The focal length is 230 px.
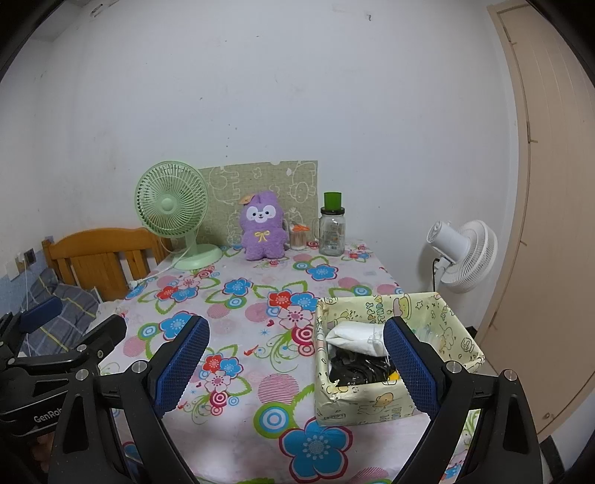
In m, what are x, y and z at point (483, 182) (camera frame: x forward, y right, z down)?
(0.742, 0.854, -0.329)

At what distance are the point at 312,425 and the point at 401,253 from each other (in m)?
0.789

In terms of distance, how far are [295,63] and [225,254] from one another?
0.707 m

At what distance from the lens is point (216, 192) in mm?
743

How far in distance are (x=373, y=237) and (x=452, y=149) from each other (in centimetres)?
51.1

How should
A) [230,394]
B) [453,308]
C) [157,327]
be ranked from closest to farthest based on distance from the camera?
[230,394] → [157,327] → [453,308]

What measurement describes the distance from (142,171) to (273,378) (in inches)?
32.62

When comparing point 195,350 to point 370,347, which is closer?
point 195,350

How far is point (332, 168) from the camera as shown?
0.733 metres

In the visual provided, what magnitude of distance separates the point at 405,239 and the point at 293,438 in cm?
82.0

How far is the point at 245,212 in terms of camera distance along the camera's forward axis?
703 millimetres

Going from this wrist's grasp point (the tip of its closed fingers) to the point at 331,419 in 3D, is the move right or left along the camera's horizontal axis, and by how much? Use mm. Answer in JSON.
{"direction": "right", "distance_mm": 39}

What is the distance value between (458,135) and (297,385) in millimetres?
1021

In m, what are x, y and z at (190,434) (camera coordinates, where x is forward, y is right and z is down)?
(0.204, -0.135, 0.229)

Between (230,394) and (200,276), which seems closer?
(230,394)

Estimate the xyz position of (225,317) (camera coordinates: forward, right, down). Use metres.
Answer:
(0.440, -0.142, 0.125)

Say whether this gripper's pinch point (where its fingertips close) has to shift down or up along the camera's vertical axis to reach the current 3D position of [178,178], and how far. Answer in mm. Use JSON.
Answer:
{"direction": "up", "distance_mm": 234}

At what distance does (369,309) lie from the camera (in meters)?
0.318

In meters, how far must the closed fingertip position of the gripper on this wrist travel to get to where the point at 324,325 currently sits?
0.204

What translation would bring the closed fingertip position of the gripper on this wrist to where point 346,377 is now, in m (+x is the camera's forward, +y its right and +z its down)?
(0.091, 0.053, 0.096)

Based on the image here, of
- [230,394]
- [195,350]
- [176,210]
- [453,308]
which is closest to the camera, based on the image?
[195,350]

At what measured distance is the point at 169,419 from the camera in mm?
218

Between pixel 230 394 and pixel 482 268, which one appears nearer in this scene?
pixel 230 394

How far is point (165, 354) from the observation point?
2.91 inches

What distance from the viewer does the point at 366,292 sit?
1.649 ft

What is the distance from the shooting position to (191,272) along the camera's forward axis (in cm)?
63.0

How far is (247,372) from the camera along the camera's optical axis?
31.3 centimetres
